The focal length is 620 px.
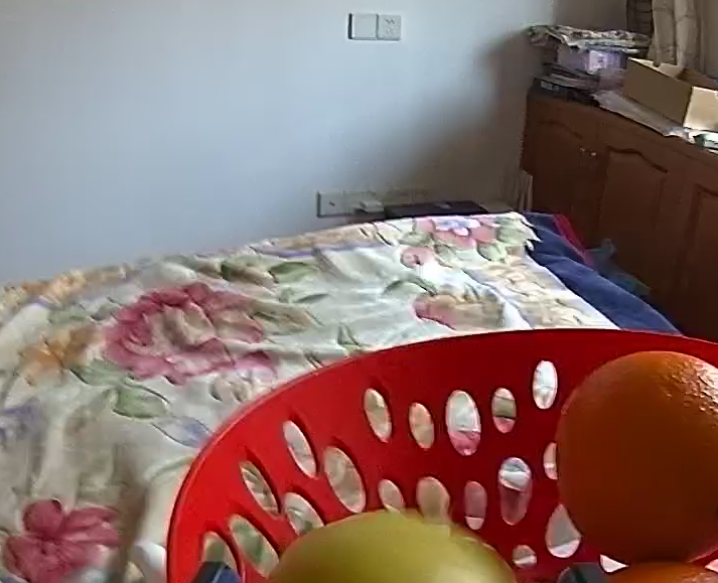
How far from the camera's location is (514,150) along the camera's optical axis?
7.250 feet

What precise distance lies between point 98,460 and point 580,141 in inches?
68.09

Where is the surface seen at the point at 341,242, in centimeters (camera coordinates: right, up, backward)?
(-3.5, 10.0, -124.8)

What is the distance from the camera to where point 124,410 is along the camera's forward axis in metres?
0.775

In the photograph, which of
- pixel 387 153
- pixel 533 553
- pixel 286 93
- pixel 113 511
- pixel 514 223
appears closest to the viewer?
pixel 533 553

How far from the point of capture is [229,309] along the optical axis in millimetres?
1015

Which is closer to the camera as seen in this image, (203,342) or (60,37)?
(203,342)

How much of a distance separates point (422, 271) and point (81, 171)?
116.8cm

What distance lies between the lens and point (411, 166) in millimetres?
2114

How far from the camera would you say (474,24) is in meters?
1.943

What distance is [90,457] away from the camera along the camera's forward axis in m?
0.688

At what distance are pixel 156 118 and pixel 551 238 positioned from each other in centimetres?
118.8

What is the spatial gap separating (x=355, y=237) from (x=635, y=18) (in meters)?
1.557

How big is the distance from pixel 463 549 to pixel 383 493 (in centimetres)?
11.0

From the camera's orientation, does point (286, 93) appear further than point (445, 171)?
No

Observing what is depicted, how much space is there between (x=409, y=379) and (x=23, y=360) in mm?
843

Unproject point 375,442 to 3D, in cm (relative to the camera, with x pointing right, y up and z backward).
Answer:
(0.6, -5.7, -23.0)

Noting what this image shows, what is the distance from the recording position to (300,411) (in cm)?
20.7

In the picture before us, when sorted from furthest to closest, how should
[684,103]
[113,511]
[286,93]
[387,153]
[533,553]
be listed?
[387,153] > [286,93] > [684,103] > [113,511] > [533,553]

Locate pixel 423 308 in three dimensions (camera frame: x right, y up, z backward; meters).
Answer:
(0.108, -0.028, -1.043)

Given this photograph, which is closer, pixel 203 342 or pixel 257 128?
pixel 203 342

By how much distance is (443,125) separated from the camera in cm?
208.1

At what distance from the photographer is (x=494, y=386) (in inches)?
9.99
